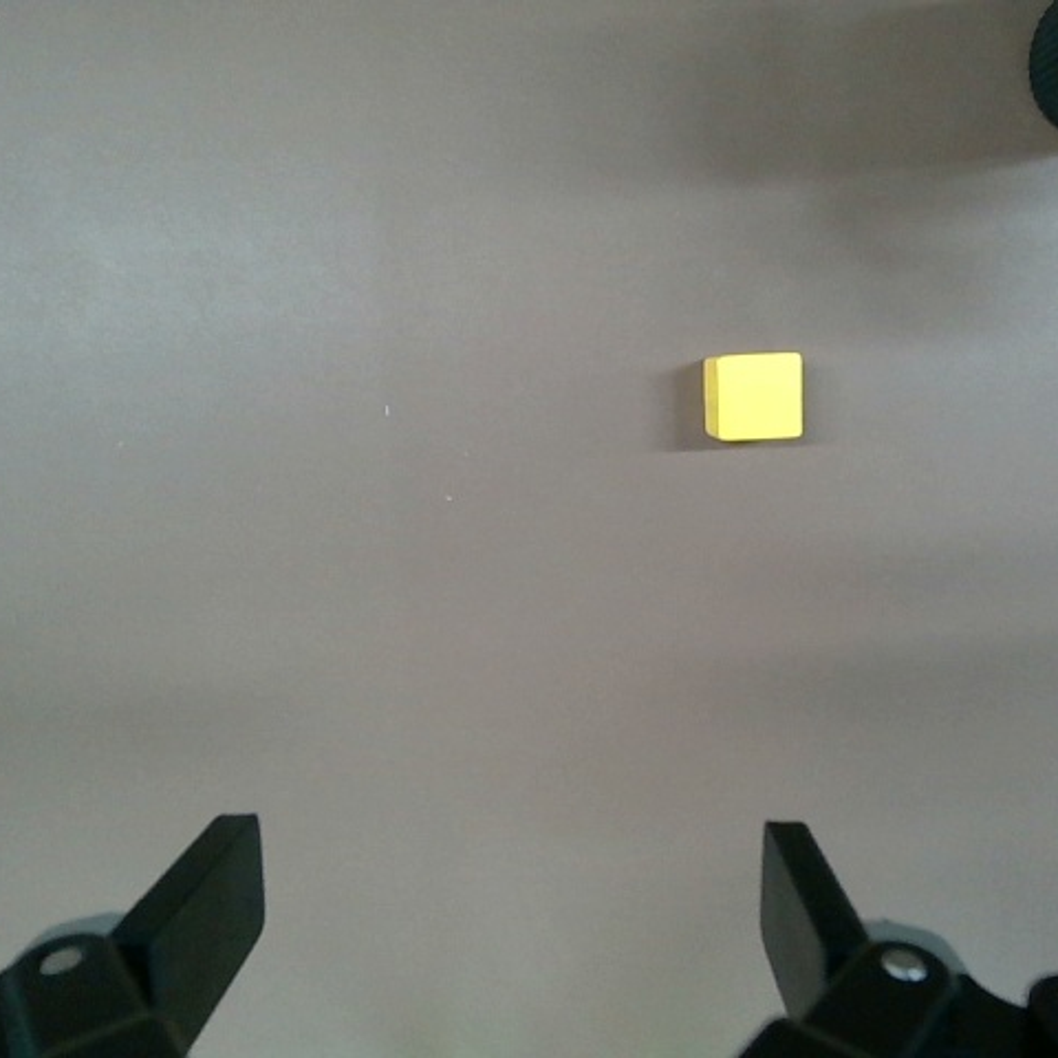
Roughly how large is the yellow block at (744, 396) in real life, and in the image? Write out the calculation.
Actual span ≈ 5.6 cm
Endpoints: (706, 396), (803, 396)
Span in the image = 803 − 706 = 97 px
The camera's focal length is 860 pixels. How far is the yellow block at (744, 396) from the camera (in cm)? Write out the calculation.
Depth = focal length × actual span ÷ span in the image = 860 × 5.6 ÷ 97 = 49.6 cm
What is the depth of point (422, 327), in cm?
53.8
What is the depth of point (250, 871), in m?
0.14
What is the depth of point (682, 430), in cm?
55.4
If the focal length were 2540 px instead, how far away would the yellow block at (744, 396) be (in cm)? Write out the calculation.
Depth = focal length × actual span ÷ span in the image = 2540 × 5.6 ÷ 97 = 146.6 cm
